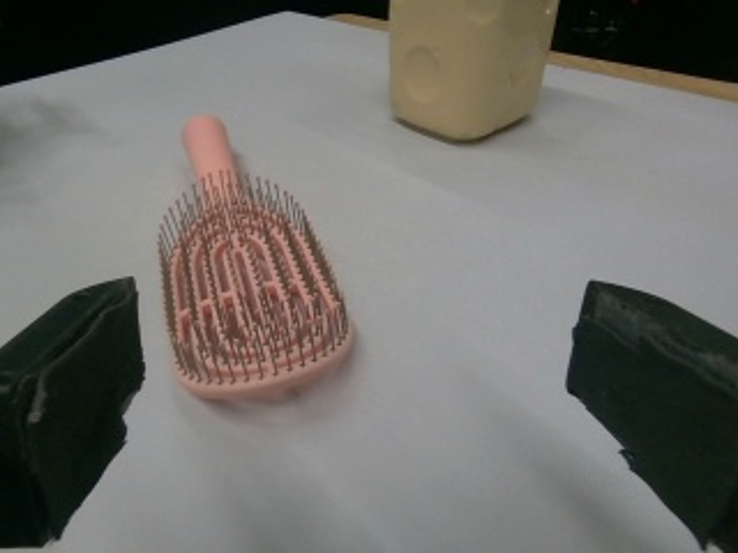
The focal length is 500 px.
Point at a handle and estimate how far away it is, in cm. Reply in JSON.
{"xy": [204, 132], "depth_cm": 30.6}
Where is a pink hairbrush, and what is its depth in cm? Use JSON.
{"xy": [261, 332], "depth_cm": 18.2}
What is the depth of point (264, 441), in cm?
17.0
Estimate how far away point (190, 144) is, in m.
0.306
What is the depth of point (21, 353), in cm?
6.7
